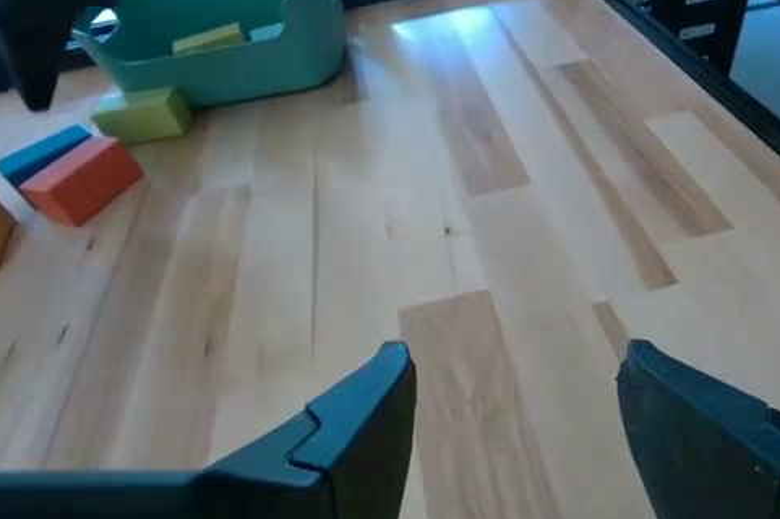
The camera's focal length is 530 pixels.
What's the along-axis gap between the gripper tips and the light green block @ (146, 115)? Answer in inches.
The axial distance from the jaws to the light green block @ (146, 115) is 12.8 in.

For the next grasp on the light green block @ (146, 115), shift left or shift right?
Relative to the end effector, the light green block @ (146, 115) falls on the left.

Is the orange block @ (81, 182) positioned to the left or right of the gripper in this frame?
To center on the orange block @ (81, 182), the arm must translate left.

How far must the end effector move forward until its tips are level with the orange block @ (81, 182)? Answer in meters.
Counting only the direction the gripper points, the orange block @ (81, 182) is ahead of the jaw tips by 0.253 m.

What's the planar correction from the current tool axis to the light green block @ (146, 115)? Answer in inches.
To line the gripper up with the light green block @ (146, 115) in its own frame, it should move 10.2 in left and 1.4 in up.

